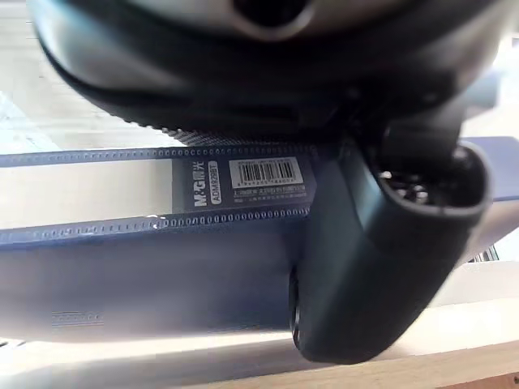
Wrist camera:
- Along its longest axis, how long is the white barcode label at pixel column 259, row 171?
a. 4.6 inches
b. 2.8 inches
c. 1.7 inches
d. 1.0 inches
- d
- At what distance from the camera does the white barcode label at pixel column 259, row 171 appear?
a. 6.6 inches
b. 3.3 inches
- b
